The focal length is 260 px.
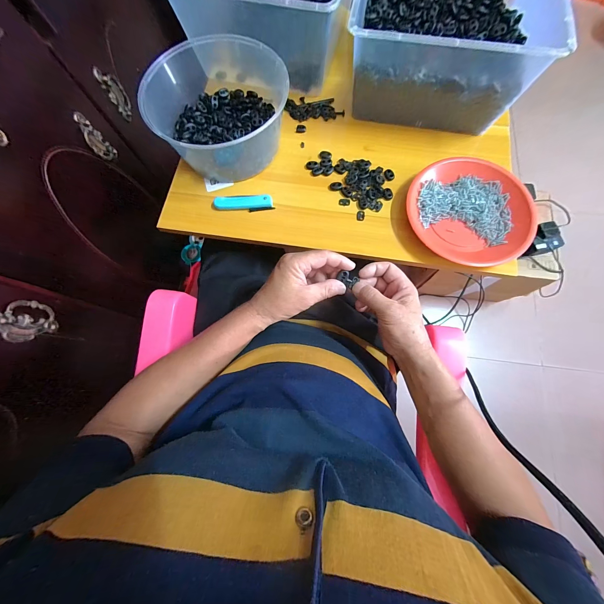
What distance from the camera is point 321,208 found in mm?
446

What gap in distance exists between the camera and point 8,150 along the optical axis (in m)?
0.328

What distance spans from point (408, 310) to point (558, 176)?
2.053 m

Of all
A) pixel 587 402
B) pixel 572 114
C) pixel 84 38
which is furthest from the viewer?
pixel 572 114

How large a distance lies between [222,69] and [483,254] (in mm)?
619

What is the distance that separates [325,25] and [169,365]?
55.6 cm

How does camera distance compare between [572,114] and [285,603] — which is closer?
[285,603]

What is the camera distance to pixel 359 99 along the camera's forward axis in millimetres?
452

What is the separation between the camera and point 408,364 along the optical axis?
0.330 m

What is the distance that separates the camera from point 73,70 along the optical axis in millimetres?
408

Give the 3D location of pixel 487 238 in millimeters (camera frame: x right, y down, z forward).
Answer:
(297, -102, 411)

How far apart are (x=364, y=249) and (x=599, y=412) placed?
991 mm

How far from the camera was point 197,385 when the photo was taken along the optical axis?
0.323 m

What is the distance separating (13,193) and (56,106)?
0.158 meters

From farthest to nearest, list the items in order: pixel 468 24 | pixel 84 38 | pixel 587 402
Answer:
1. pixel 587 402
2. pixel 468 24
3. pixel 84 38

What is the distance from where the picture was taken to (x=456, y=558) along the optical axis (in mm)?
172

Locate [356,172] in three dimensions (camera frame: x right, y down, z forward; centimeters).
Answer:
(9.5, -22.8, 45.1)

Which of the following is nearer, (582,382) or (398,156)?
(398,156)

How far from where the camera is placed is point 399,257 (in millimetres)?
418

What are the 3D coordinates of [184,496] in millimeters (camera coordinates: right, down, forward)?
(-79, 131, 173)

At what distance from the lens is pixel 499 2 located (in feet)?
1.516

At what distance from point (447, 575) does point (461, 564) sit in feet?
0.062

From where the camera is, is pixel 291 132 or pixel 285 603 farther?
pixel 291 132
